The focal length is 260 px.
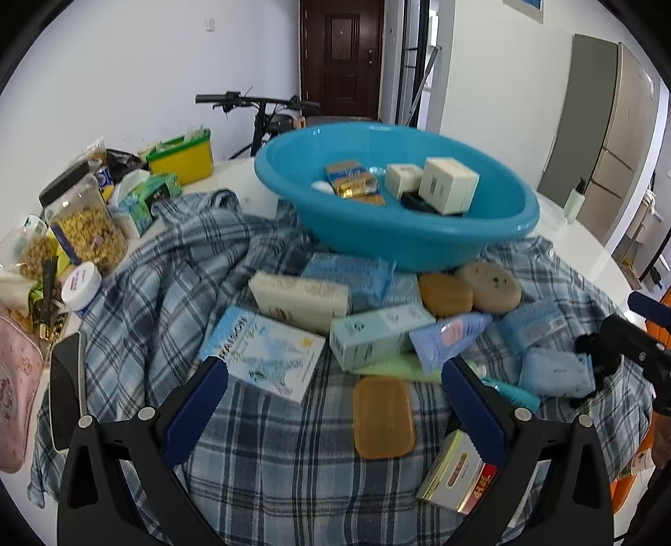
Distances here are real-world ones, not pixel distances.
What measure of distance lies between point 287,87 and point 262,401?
335.4 centimetres

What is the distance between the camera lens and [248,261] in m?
0.23

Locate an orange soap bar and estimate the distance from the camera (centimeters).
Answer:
(383, 416), 16.0 centimeters

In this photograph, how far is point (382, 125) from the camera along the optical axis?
1.270ft

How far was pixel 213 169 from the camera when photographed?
46.9cm

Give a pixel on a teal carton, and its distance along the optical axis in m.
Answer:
(378, 336), 0.173 m

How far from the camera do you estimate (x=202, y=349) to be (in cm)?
18.3

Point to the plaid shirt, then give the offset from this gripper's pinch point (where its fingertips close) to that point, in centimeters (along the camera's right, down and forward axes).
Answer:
(273, 462), offset (-4.4, 9.2, 1.7)

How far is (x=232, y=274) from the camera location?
0.23m

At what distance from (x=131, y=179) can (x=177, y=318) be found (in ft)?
1.02

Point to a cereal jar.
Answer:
(84, 223)

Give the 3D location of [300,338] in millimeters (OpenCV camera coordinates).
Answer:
(-27, 43, 195)

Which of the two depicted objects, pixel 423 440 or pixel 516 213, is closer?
pixel 423 440

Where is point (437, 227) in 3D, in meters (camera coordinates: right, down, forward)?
(0.069, -0.038, 0.162)

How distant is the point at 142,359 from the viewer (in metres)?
0.17

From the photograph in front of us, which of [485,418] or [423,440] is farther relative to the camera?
[423,440]

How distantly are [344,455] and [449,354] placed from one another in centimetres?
11.1

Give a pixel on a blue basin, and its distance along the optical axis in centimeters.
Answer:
(420, 248), 21.1 centimeters

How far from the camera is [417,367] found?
0.18m

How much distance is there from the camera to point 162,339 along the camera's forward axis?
0.622ft

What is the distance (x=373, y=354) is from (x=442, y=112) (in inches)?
64.79

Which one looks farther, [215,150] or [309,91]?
[309,91]

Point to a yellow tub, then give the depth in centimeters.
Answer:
(180,156), 38.2 centimeters
